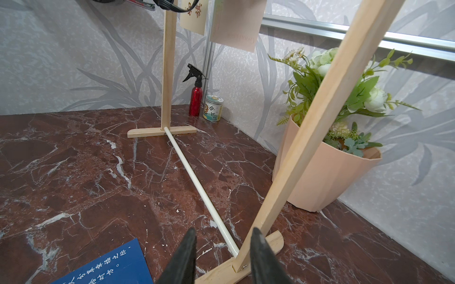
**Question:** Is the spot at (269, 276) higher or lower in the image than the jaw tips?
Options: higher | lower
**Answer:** lower

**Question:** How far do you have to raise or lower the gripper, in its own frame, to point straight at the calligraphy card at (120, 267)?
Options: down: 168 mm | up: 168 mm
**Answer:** down: 168 mm

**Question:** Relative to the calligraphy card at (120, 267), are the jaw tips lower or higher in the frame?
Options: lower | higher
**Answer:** higher

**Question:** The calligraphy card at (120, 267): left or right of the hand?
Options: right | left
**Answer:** left

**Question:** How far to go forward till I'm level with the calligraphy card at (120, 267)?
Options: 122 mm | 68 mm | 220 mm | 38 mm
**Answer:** 68 mm

